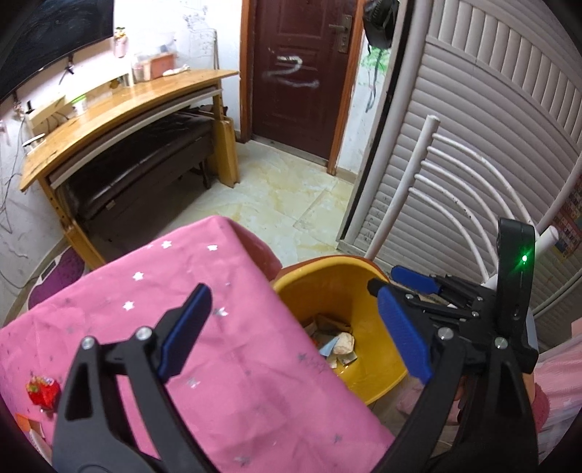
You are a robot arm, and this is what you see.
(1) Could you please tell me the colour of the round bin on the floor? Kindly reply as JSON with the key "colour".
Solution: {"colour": "yellow"}
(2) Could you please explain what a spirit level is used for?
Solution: A spirit level is used to check whether a surface is perfectly horizontal or vertical.
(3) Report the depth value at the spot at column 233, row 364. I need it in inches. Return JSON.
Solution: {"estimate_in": 6.0}
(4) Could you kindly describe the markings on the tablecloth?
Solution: Small white star-like shapes
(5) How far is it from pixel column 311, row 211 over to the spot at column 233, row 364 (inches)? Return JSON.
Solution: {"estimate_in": 48.4}
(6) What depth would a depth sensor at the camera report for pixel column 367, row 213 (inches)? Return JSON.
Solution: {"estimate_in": 36.3}
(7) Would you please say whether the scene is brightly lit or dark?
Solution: Brightly lit
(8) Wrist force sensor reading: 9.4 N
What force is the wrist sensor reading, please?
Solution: 9.4 N
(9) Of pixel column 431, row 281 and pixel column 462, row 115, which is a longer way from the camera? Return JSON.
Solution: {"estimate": "pixel column 462, row 115"}
